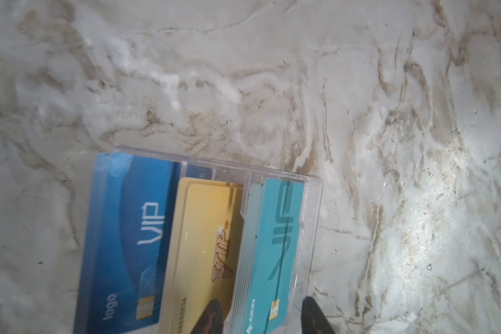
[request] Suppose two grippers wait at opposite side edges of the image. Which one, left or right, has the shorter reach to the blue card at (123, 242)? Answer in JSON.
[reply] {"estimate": "left"}
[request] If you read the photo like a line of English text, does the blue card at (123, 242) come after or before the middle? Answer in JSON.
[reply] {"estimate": "before"}
